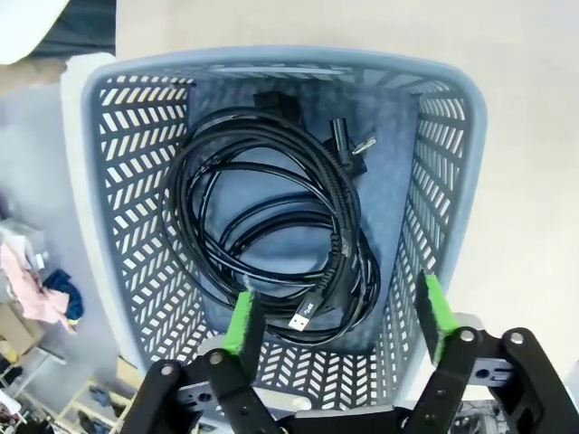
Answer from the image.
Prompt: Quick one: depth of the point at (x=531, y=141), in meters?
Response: About 0.227 m from the camera.

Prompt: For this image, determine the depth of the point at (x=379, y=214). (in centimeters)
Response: Roughly 28.4 cm from the viewpoint.

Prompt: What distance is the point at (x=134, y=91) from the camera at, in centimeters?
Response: Its depth is about 20.0 cm.

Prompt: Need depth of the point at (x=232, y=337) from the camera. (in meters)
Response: Approximately 0.112 m.

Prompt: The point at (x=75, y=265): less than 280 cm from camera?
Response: Yes.

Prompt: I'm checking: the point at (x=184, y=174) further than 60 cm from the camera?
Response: No.

